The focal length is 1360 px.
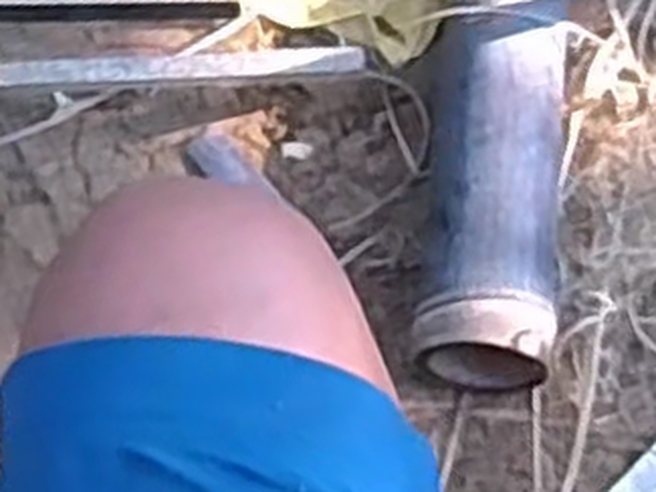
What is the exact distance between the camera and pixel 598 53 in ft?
3.451

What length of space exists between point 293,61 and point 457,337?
0.904 feet

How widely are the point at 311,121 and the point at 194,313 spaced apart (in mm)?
631

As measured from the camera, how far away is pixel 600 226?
1.008m

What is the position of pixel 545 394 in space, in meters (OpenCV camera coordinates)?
(0.149, 0.101, 0.944)

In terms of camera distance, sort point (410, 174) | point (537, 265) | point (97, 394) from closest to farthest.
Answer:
point (97, 394) → point (537, 265) → point (410, 174)

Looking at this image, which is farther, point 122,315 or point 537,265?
point 537,265

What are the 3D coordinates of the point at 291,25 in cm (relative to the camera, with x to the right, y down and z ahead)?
(-3.0, -18.3, 111.5)

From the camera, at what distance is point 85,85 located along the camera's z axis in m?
1.062

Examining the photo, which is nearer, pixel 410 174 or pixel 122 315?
pixel 122 315

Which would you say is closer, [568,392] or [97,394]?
[97,394]

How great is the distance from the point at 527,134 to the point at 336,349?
1.700 feet

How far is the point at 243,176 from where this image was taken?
1.045 m

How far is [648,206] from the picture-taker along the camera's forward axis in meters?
1.019

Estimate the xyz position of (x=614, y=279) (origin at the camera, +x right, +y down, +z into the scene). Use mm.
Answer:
(204, 23, 986)

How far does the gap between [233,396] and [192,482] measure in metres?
0.031

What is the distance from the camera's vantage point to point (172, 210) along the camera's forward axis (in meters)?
0.478

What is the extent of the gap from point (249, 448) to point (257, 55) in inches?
25.64

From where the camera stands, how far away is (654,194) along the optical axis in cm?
102.7

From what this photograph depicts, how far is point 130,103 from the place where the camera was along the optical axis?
1075mm

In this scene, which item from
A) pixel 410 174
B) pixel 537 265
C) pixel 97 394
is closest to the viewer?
pixel 97 394

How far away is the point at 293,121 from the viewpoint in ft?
3.513

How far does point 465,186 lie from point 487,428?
16.8 cm
